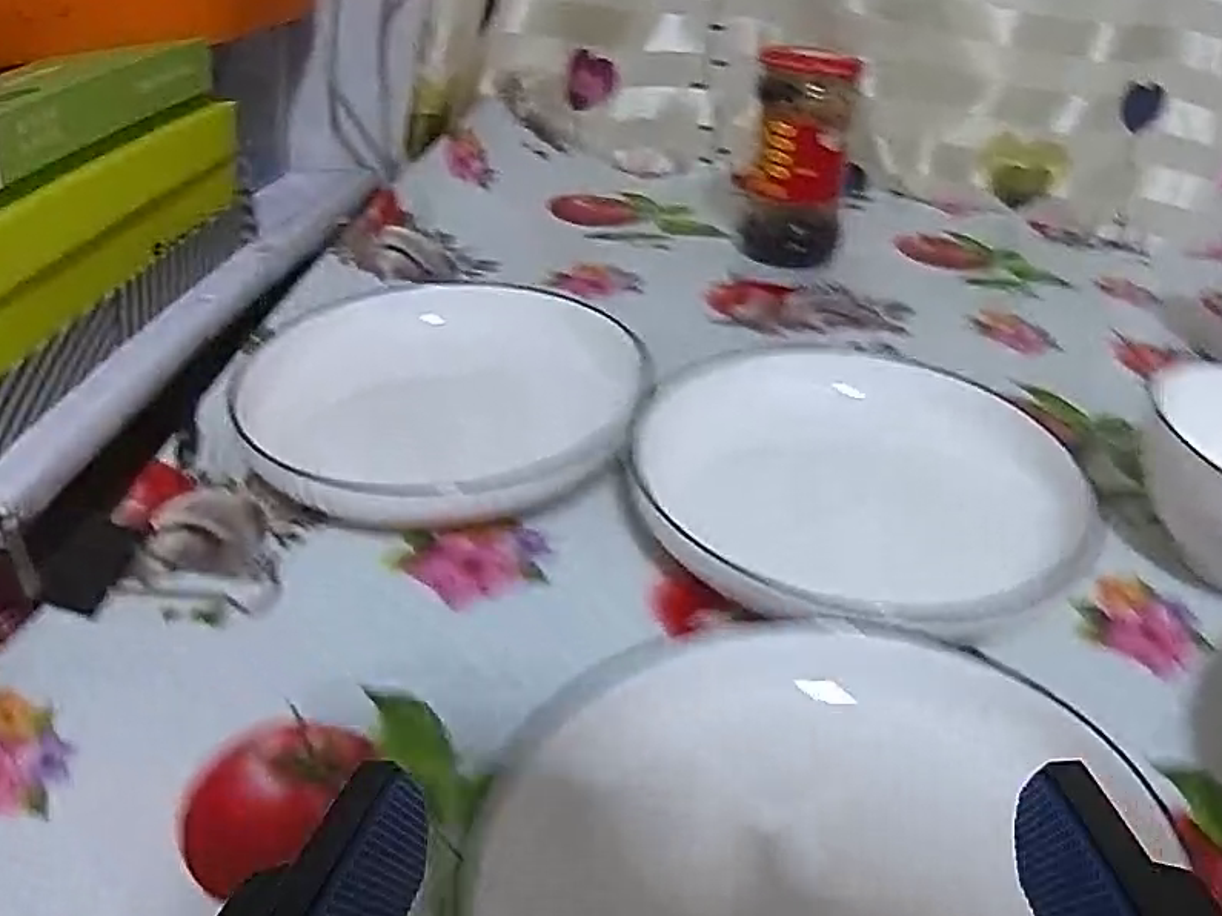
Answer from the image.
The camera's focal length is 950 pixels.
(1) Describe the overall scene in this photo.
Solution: Several white dishes with thin dark rims sit on a light tablecloth printed with fruit and flowers. A jar with a red lid stands behind them in front of a pale patterned curtain, and brightly colored boxes are stacked on the left. Two dark gripper fingers reach in from the bottom edge.
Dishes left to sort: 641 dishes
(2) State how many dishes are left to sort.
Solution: There are 641 dishes left to sort.
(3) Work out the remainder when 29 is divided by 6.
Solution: The remainder is 5.
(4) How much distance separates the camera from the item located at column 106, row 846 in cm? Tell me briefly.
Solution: Estimated at 21.2 cm.
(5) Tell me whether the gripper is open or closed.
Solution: It is open.
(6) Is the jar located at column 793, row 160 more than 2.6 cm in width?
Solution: Yes.
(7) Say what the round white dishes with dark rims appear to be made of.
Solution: Glazed ceramic
